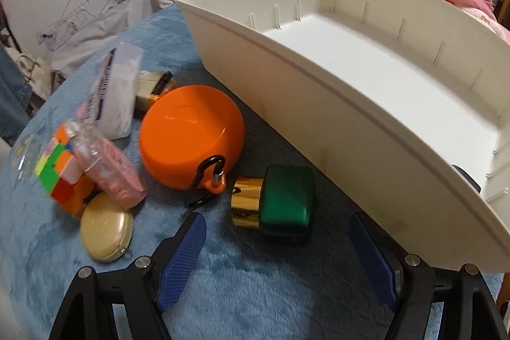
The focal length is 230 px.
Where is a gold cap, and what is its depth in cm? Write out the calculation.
Pixel: (247, 203)
Opposite edges: (243, 227), (248, 178)
Apparent size = sqrt((248 - 243)**2 + (227 - 178)**2) = 49 px
True size ~ 2.7 cm
Depth = focal length * true size / apparent size = 230 * 2.7 / 49 = 12.7 cm
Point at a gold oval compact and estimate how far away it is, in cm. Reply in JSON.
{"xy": [105, 231], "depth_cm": 11.5}
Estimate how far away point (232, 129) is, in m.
0.136
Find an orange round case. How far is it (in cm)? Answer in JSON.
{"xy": [191, 134], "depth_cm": 12.8}
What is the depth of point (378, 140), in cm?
8.1
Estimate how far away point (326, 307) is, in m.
0.106
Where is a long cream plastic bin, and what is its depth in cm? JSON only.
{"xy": [311, 101], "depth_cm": 10.3}
